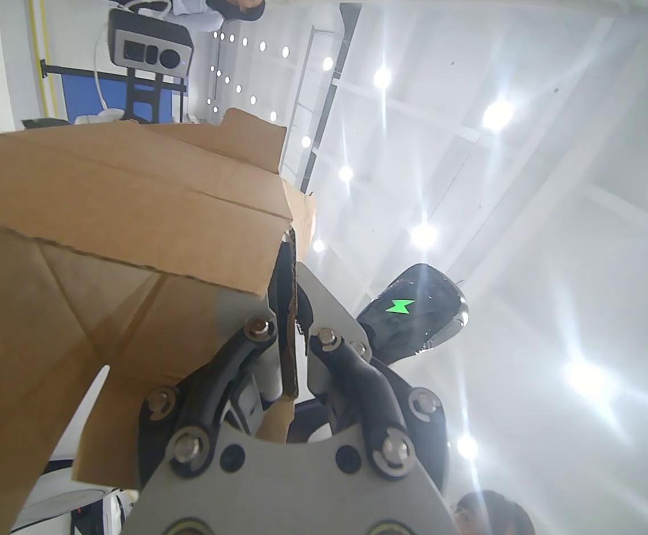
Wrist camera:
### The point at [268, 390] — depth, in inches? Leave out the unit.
3.7

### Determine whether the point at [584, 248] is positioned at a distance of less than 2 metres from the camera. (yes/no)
No.

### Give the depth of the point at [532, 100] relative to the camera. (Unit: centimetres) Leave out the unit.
344.4

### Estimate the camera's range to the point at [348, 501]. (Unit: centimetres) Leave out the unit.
5.1

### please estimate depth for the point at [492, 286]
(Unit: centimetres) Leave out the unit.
399.5

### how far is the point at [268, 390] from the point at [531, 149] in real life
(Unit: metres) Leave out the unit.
4.663

